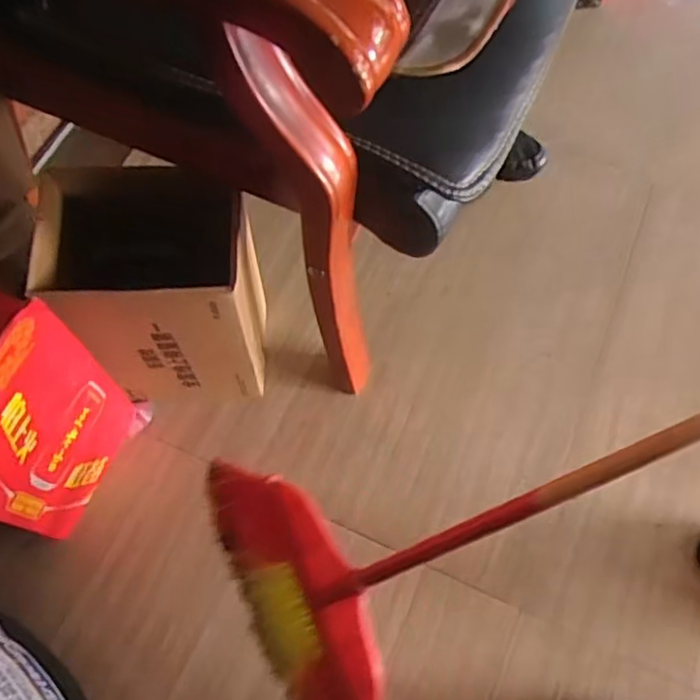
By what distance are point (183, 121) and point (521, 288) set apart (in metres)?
0.627

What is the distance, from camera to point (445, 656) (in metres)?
0.842

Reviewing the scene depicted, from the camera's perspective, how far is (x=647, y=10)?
1455 millimetres

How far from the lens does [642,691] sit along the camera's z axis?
2.761ft

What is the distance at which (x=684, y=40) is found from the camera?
1398mm

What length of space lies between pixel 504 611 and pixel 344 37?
762 mm

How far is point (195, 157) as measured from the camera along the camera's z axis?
0.650 meters

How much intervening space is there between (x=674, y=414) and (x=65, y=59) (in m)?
0.939

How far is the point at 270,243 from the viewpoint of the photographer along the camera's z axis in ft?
2.982

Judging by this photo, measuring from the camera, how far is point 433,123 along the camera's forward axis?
1.936 ft

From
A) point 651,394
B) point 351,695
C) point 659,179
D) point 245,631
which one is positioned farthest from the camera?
point 659,179

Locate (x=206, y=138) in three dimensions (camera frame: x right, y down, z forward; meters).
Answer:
(-0.143, -0.210, 0.627)

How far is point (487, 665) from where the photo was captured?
0.845 meters

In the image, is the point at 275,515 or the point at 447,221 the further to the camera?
the point at 275,515

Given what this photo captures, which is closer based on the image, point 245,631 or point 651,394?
point 245,631

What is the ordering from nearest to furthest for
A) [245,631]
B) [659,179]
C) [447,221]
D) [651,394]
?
[447,221] → [245,631] → [651,394] → [659,179]

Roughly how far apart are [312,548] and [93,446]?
365mm

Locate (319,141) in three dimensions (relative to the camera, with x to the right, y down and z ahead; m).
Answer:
(-0.027, -0.184, 0.558)

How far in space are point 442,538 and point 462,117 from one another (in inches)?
16.35

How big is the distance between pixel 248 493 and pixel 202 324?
0.697 feet

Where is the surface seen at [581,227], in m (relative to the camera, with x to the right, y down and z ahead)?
(0.401, -0.213, 1.096)

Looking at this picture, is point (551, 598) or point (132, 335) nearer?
point (132, 335)

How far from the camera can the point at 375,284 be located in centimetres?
101.7
